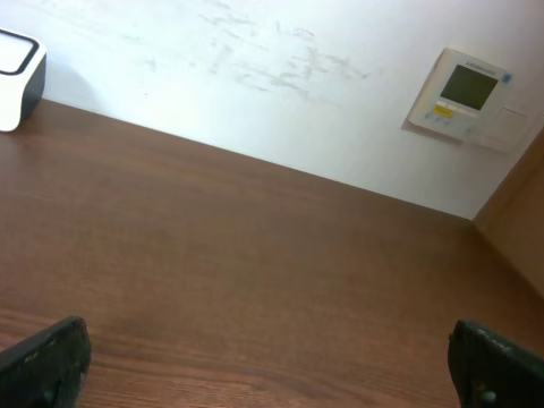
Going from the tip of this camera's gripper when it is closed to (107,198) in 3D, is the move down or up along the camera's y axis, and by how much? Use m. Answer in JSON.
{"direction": "up", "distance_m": 0.040}

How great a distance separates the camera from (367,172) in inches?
26.69

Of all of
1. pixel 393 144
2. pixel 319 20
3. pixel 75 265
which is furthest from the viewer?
pixel 393 144

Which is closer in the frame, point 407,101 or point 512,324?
point 512,324

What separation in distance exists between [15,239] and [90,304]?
9.6cm

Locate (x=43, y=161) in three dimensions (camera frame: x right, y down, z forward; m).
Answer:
(-0.265, -0.049, 0.421)

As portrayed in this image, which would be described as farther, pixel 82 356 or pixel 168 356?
pixel 168 356

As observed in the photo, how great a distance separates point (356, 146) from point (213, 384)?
1.594 feet

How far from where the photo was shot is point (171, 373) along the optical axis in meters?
0.262

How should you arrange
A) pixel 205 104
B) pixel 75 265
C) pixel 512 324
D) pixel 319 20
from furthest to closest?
pixel 205 104
pixel 319 20
pixel 512 324
pixel 75 265

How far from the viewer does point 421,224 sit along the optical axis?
647 mm

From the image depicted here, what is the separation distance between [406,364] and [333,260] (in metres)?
0.146

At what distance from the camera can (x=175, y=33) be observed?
1.723 ft

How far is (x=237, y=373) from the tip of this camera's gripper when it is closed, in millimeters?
209

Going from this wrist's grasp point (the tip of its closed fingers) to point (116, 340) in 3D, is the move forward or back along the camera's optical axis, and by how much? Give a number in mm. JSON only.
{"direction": "forward", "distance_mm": 173}

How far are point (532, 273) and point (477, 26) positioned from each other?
0.407 meters

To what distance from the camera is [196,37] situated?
0.531 metres

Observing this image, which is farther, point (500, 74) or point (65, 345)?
point (500, 74)

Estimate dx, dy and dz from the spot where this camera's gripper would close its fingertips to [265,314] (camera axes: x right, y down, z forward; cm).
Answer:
(-0.5, 6.8, 24.6)

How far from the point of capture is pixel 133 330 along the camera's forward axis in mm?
280

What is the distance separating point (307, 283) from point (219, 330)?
0.127 m

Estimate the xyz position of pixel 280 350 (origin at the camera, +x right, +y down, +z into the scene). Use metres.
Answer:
(0.007, 0.125, 0.313)

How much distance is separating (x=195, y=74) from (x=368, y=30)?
10.60 inches

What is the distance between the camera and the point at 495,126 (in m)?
0.650

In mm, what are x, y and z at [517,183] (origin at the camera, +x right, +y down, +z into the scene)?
(455, -39, 682)

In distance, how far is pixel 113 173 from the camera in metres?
0.449

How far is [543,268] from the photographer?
59.4cm
